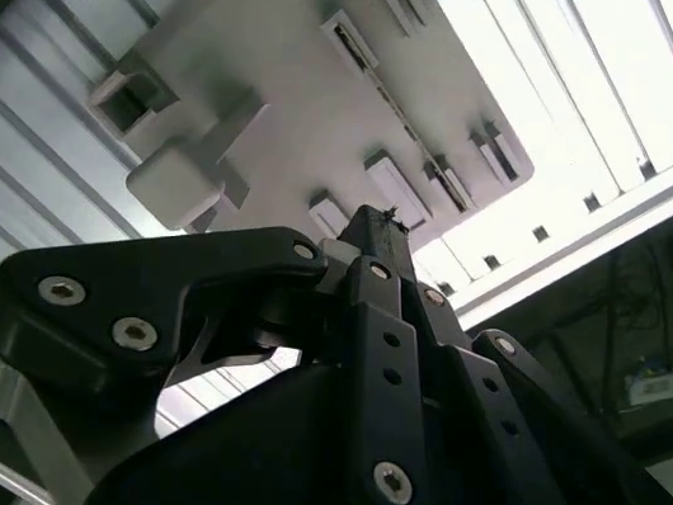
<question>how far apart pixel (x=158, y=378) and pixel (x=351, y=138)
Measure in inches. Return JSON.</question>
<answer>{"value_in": 10.8}</answer>
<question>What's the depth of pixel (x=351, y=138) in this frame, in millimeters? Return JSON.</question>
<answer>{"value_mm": 326}</answer>
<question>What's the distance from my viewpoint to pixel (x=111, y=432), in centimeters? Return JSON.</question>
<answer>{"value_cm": 6.9}</answer>
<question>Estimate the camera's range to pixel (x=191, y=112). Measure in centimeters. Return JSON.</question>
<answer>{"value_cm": 32.2}</answer>
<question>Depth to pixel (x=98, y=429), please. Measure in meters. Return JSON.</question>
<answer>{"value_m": 0.068}</answer>
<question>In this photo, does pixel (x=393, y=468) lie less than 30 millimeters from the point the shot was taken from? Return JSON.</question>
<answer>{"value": false}</answer>
